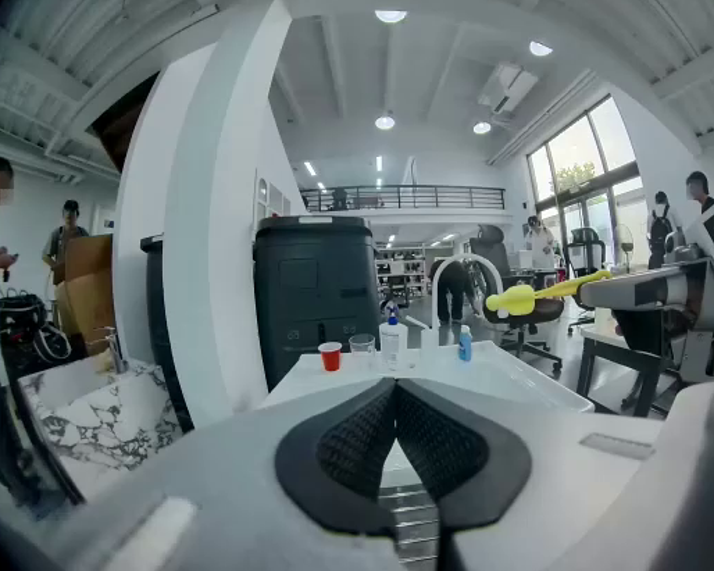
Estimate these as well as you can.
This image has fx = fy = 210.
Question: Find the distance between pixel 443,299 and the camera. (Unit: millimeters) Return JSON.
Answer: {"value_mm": 2877}

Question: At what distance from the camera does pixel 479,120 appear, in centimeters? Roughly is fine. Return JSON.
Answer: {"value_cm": 431}

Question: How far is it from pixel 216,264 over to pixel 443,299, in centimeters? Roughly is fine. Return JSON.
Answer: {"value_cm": 286}

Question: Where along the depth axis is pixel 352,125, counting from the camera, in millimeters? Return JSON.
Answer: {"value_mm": 4880}

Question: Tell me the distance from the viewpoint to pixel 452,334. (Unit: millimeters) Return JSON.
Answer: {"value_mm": 2419}

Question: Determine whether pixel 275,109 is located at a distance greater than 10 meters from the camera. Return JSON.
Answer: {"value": false}

